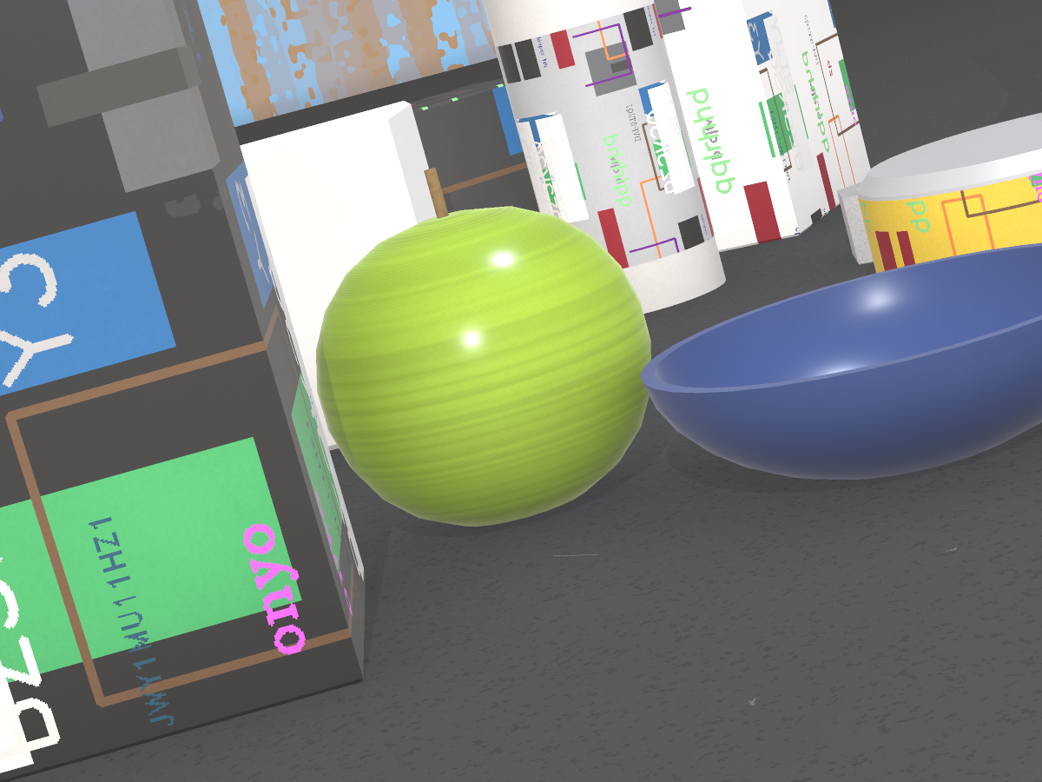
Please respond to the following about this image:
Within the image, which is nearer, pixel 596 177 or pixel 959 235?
pixel 959 235

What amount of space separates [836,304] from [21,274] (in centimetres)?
18.8

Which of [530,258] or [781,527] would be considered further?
[530,258]

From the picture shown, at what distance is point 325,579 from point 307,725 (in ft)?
0.09

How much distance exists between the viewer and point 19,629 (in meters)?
0.39

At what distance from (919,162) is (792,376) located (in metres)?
0.13

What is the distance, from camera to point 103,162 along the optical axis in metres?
0.37

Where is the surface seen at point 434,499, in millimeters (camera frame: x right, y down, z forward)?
(-17, 22, 458)

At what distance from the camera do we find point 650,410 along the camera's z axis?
55.2 centimetres

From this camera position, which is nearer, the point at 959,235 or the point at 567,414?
the point at 567,414

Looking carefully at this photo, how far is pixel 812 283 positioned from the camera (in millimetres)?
669

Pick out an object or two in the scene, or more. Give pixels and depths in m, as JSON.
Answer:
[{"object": "bowl", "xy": [873, 400], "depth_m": 0.400}]

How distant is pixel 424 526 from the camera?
49.5 centimetres

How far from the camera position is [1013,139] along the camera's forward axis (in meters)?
0.58

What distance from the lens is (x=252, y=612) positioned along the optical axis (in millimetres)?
388

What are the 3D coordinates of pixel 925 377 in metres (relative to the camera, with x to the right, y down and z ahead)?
(0.070, -0.002, 0.398)

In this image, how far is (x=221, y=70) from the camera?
3689mm

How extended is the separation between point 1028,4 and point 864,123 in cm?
52.2
